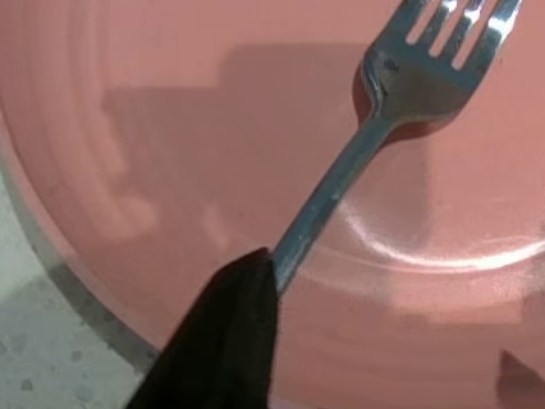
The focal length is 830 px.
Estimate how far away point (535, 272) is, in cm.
19.3
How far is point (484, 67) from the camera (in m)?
0.200
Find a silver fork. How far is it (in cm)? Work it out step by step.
Pixel: (418, 88)
Opposite edges: (362, 61), (446, 118)
Size in the image = √((446 - 362)² + (118 - 61)²) = 102 px
Physical size ≈ 2.5 cm
Depth = focal length · physical size / size in the image = 830 · 2.5 / 102 = 20.3 cm
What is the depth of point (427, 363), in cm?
18.2
